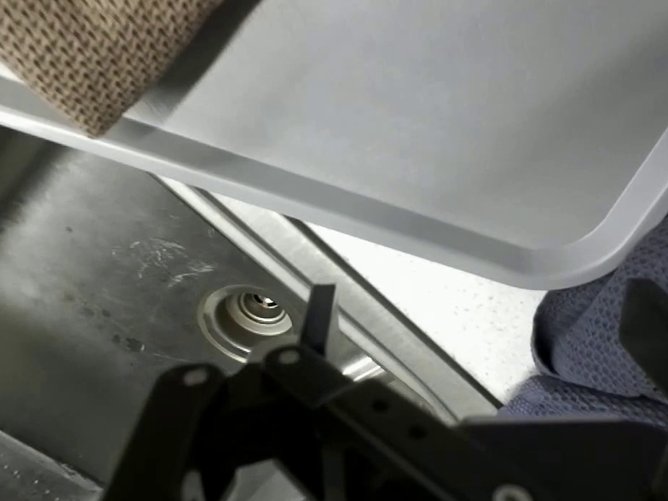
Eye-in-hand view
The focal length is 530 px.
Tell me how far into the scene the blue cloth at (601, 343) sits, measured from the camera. 28.6 centimeters
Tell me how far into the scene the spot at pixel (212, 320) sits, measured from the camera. 59.6 centimeters
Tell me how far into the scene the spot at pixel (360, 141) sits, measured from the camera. 29.0 centimeters
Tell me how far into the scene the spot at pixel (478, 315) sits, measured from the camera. 35.3 centimeters
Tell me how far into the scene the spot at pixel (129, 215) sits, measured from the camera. 51.9 centimeters
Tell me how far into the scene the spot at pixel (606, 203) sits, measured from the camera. 28.6 centimeters
